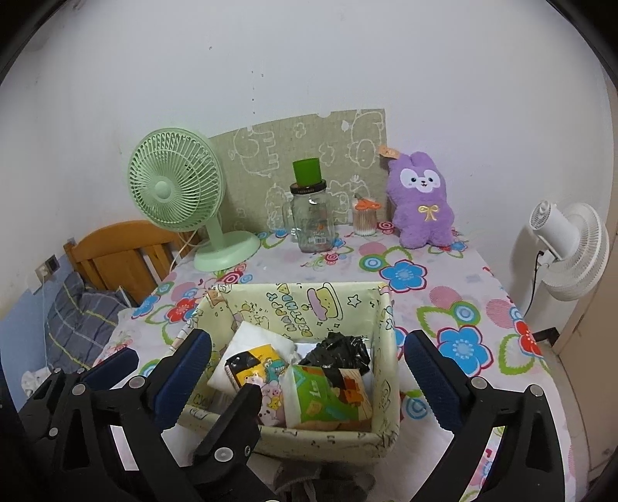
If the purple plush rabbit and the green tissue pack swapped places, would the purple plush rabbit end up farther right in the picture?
no
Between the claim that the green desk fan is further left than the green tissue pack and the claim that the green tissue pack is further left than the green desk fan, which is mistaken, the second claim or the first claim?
the second claim
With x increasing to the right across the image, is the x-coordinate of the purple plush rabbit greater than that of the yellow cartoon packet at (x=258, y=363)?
yes
